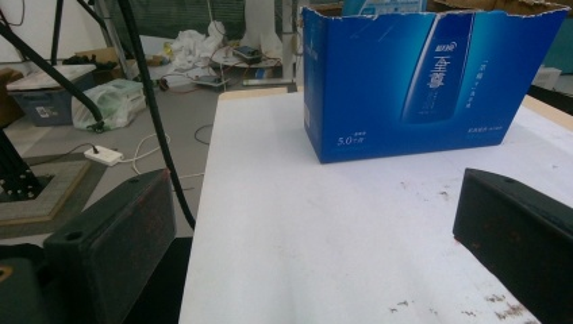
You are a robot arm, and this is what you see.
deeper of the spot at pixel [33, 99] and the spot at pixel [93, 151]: the spot at pixel [33, 99]
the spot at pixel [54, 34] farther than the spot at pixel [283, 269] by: 220 cm
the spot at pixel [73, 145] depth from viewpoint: 204 cm
